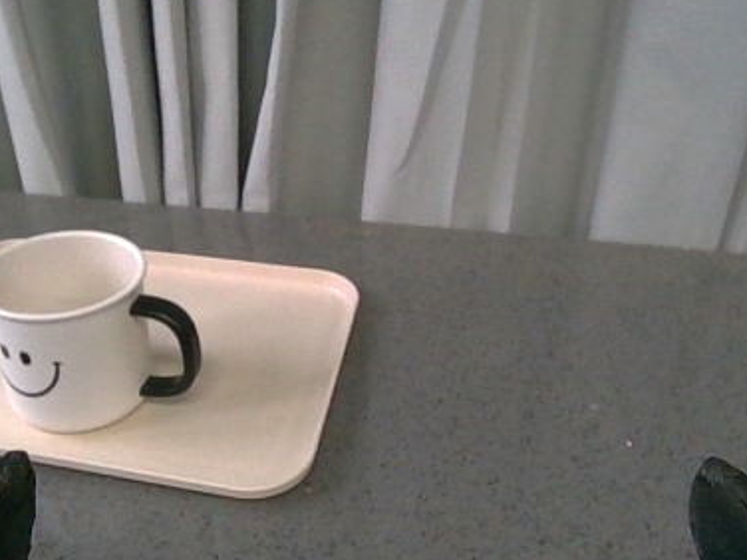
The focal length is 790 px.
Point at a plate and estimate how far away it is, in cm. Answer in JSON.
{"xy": [257, 394], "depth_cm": 48.2}
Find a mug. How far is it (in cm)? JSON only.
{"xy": [62, 332], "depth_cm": 40.2}
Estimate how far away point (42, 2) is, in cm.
65.1
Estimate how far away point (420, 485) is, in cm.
41.8
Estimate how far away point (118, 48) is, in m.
0.633
